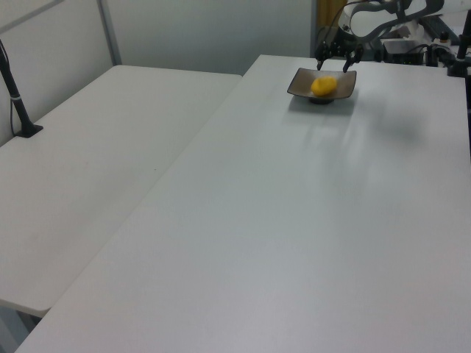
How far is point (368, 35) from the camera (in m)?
1.196
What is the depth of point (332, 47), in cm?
141.8
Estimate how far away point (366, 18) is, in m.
1.174
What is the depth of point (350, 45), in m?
1.386
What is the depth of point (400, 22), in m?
1.126
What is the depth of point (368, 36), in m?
1.198
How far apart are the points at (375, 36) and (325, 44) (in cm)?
23.7
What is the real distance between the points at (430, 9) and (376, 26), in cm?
14.1
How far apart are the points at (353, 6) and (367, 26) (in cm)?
14.1
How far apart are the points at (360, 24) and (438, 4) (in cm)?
19.8
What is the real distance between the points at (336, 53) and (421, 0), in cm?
37.9
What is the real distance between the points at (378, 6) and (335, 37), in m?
0.249
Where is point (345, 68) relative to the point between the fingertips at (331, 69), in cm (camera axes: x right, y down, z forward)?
4.6, -0.4, -0.3
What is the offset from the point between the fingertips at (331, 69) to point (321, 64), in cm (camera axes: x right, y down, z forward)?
-4.1, -0.8, -3.6
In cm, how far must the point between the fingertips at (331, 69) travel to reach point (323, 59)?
7.0
